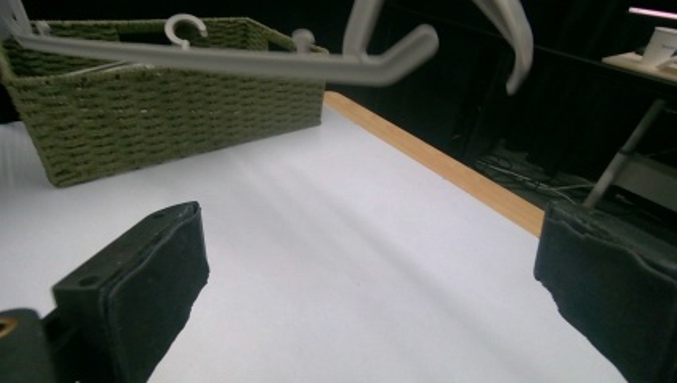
Operator: For this image, determine the depth of the spot at (x=115, y=197). (in centimetres)
Robot: 38.7
Operator: Looking at this photo, what's the depth of the spot at (x=548, y=117)? (in centimetres)
Robot: 185.8
Operator: Which is nearest the camera out of the spot at (x=166, y=235) and the spot at (x=281, y=318)?
Robot: spot at (x=166, y=235)
Operator: Which one is more in the foreground, the spot at (x=669, y=187) or the spot at (x=625, y=112)?
Robot: spot at (x=669, y=187)
Operator: Please tell me the depth of the spot at (x=302, y=133) as seen from the camera. (in centimetres)
Robot: 56.4
Operator: Measure the spot at (x=548, y=117) to the spot at (x=115, y=197), straight line. (in centimetres)
Robot: 206.0
